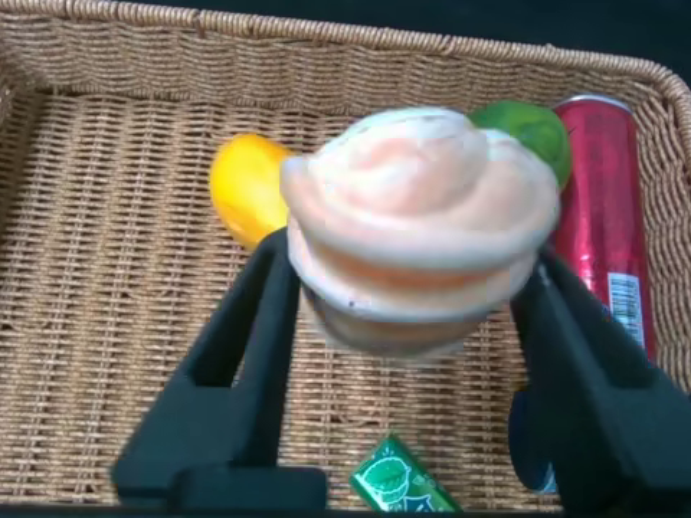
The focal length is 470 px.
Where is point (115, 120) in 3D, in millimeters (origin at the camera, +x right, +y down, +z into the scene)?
(-140, -85, 293)

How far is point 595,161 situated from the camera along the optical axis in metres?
0.241

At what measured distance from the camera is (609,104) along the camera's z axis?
25.6cm

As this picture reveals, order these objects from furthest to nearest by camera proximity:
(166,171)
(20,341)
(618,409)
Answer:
(166,171)
(20,341)
(618,409)

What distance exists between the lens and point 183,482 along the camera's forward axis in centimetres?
6.8

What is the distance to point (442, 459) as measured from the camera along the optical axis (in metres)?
0.234

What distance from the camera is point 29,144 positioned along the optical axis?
11.19 inches

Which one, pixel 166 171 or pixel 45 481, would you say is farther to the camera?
pixel 166 171

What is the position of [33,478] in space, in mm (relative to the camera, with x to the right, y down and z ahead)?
(-149, 105, 228)

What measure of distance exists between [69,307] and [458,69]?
251 mm

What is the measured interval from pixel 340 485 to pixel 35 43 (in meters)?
0.287

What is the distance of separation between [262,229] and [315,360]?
0.076 metres

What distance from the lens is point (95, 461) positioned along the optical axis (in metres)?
0.231

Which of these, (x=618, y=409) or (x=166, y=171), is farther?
(x=166, y=171)

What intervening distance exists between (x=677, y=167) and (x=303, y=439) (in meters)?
0.242

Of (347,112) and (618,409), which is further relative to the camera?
(347,112)

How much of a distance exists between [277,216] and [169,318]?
0.086m

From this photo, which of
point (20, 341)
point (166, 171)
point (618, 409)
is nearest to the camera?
point (618, 409)

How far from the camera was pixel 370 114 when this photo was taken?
0.992ft

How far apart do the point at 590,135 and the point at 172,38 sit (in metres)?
0.232

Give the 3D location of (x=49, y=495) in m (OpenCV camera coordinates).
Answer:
(-0.140, 0.112, 0.225)

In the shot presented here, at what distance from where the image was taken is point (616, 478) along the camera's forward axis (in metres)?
0.072

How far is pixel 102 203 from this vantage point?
27.6 centimetres
